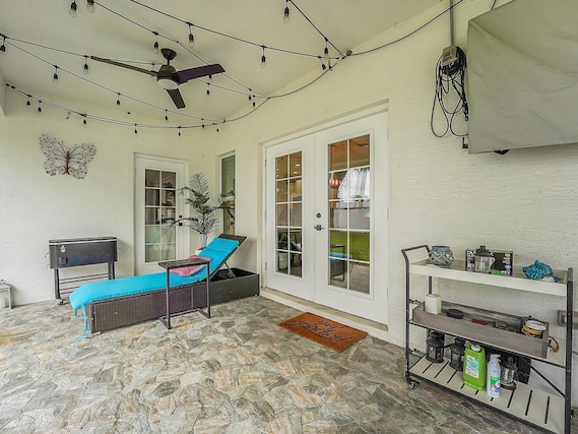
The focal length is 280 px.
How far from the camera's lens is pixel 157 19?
2.35m

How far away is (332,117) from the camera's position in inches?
122

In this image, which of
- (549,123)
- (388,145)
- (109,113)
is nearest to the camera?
(549,123)

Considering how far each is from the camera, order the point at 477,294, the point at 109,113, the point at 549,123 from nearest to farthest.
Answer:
the point at 549,123
the point at 477,294
the point at 109,113

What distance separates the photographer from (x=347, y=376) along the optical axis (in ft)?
6.69

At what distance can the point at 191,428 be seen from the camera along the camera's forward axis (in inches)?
60.3

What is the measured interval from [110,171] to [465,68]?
4.66 m

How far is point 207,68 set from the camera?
2660mm

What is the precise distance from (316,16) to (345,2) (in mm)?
269

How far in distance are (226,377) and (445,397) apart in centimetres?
149

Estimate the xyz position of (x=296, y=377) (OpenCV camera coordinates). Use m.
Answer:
(0.05, 1.18, 2.02)

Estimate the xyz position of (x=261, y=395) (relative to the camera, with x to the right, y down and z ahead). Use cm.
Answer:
(-18, 118, 182)

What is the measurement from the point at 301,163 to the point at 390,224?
1.52 meters

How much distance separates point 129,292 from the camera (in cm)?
286

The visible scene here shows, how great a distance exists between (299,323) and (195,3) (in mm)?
3089

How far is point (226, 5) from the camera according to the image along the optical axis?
2.23 meters

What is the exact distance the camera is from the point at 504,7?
176 cm

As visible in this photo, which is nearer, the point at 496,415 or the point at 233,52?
the point at 496,415

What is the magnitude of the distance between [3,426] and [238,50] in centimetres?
337

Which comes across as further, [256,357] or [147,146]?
[147,146]

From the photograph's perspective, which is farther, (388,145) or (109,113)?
(109,113)

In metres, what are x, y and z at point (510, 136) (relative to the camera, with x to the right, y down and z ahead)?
(1.39, -0.50, 1.76)

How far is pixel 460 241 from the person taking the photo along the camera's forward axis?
217cm
